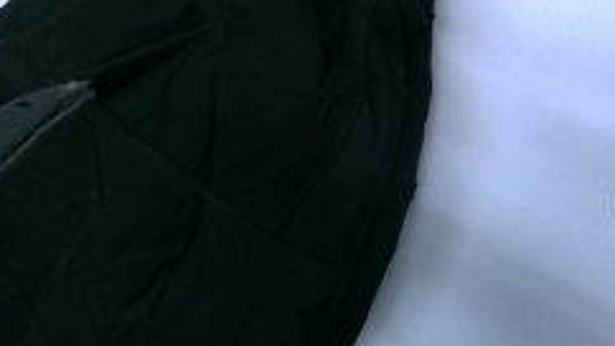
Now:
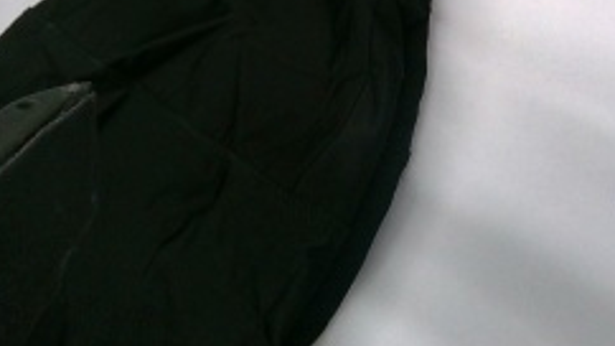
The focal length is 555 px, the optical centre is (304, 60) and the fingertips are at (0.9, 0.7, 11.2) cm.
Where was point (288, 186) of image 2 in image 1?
[274, 231]
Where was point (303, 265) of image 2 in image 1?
[295, 330]
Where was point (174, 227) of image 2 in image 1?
[140, 281]
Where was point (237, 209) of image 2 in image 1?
[215, 260]
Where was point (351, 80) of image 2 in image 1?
[347, 98]
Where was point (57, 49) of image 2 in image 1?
[7, 69]
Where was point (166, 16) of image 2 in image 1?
[132, 29]
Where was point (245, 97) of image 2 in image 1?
[223, 122]
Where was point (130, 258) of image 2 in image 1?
[90, 318]
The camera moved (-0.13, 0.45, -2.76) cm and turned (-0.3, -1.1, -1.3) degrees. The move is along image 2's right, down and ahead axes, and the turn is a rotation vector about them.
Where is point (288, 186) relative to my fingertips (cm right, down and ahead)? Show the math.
In image 1: (274, 231)
Lens distortion: small
Corrected for the turn = (274, 231) rotated by (0.3, 1.1, 1.3) degrees = (281, 227)
Parallax in y = 227 - 186 = 41 px
Pixels from centre = 227 - 60 = 167 px
Depth = (focal length * move down - pixels from centre * move ahead) / parallax = (555 * 0.45 - 167 * (-2.76)) / 41 = (249.75 - (-460.92)) / 41 = 710.67 / 41 = 17.3 cm
Right of the camera = (x - centre x) * depth / focal length = (288 - 304) * 17.3 / 555 = -0.5 cm
Down from the camera = (y - centre y) * depth / focal length = (186 - 60) * 17.3 / 555 = 3.9 cm
Offset = (right, down, depth) - fingertips = (-0.5, 3.9, 17.3) - (0.9, 0.7, 11.2) = (-1.4, 3.2, 6.1) cm
Between the fingers? no
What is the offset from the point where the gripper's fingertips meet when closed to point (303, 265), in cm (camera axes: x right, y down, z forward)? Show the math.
In image 1: (295, 330)
Lens distortion: small
Corrected for the turn = (295, 330) rotated by (0.3, 1.1, 1.3) degrees = (300, 326)
Parallax in y = 326 - 265 = 61 px
Pixels from centre = 326 - 60 = 266 px
Depth = (focal length * move down - pixels from centre * move ahead) / parallax = (555 * 0.45 - 266 * (-2.76)) / 61 = (249.75 - (-734.16)) / 61 = 983.91 / 61 = 16.1 cm
Right of the camera = (x - centre x) * depth / focal length = (303 - 304) * 16.1 / 555 = 0.0 cm
Down from the camera = (y - centre y) * depth / focal length = (265 - 60) * 16.1 / 555 = 5.9 cm
Offset = (right, down, depth) - fingertips = (0.0, 5.9, 16.1) - (0.9, 0.7, 11.2) = (-0.9, 5.2, 4.9) cm
Between the fingers? no
